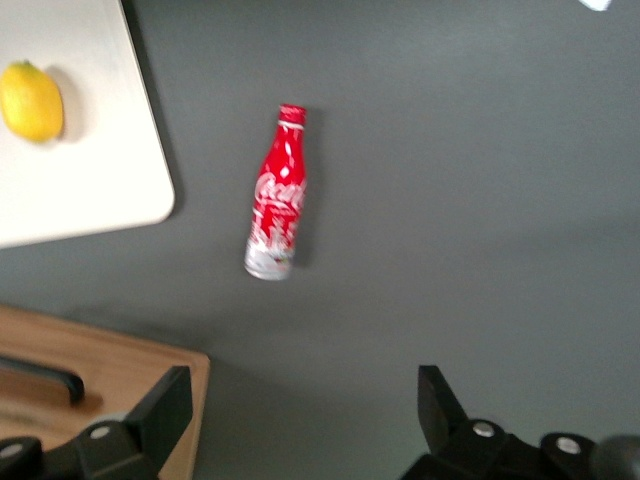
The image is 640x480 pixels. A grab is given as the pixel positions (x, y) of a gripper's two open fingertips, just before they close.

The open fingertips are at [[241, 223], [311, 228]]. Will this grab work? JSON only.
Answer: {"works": true}

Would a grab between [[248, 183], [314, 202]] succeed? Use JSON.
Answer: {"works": true}

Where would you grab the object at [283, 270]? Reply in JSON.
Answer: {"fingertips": [[250, 185], [313, 199]]}

